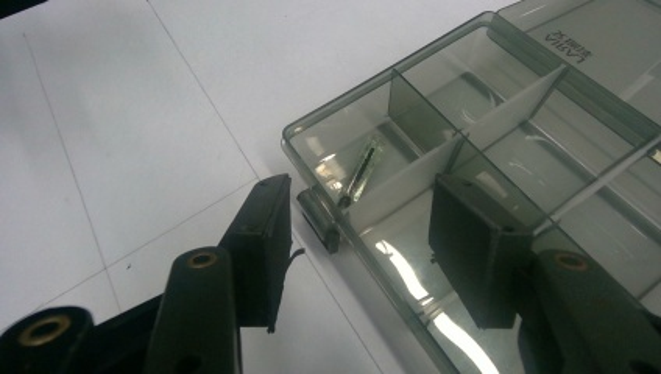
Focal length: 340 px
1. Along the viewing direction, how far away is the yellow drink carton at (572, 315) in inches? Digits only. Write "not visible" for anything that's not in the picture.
not visible
2. Of the surface at (364, 158) and the surface at (356, 352), is the latter farther from the camera?
nope
3. How far into the scene is the surface at (231, 97), counting from the camera in inches? Digits only.
8.6
4. What is the Euclidean distance between the surface at (120, 186) and the thin metallic pin at (359, 170) in inches? Digits only. Write "not visible" for anything that's not in the picture.
5.5
